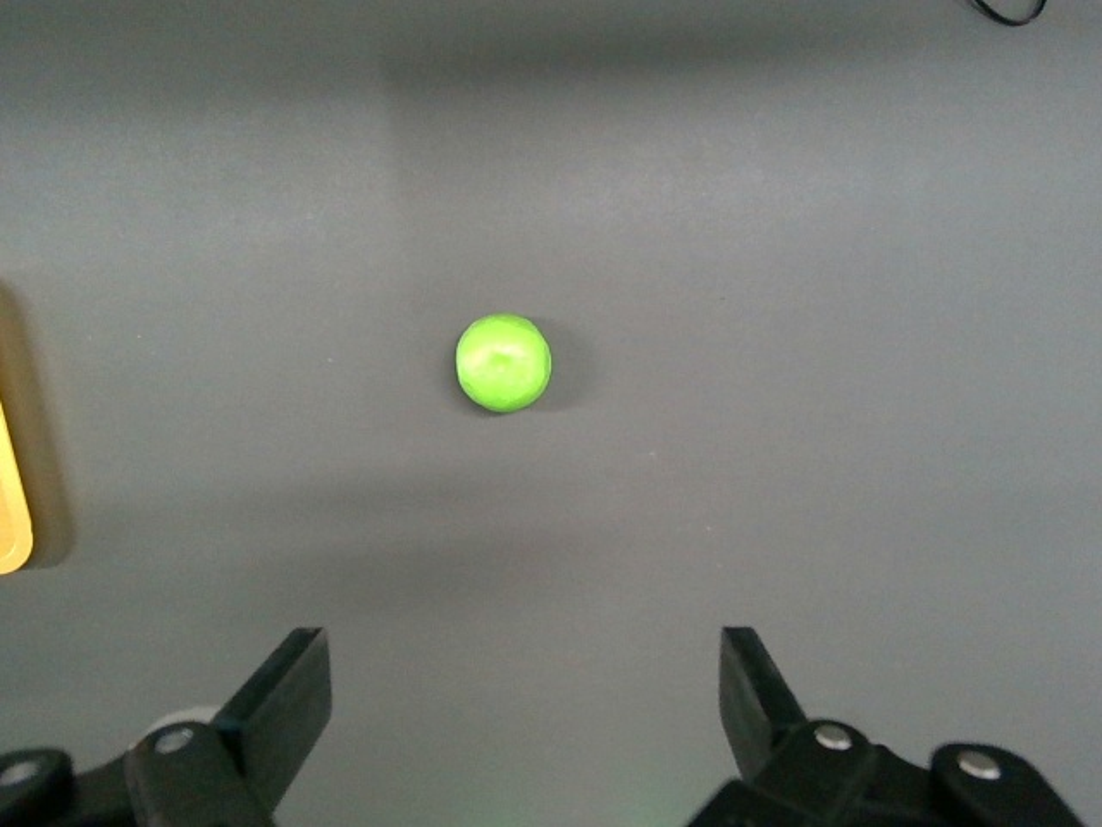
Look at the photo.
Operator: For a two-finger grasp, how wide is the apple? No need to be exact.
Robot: 0.07 m
